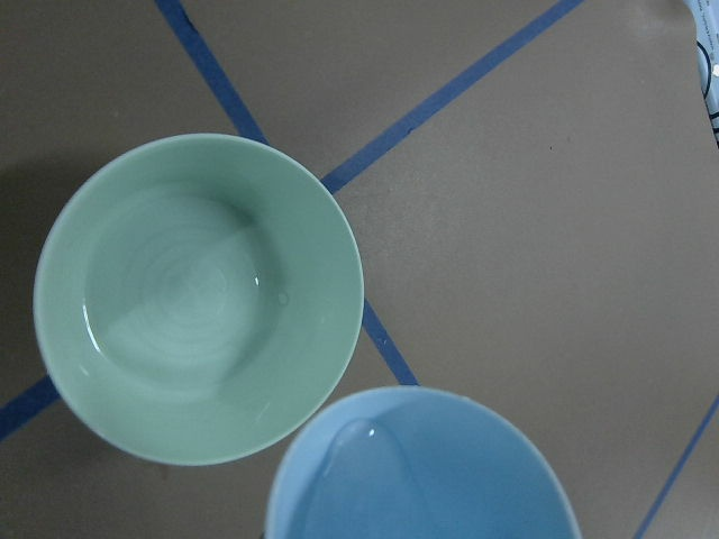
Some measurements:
Q1. Work out which of point (154, 195) and point (690, 442) is closer to the camera.
A1. Point (154, 195).

Q2. Can you measure point (149, 253) to the bowl at (200, 299)?
A2. 2.9cm.

Q3. Which object lies further away from the lens, point (448, 111) or point (110, 517)?
A3. Point (448, 111).

Q4. If you measured straight from point (690, 442) to point (448, 111) with a ruler, what would you get?
A4. 39.2cm.

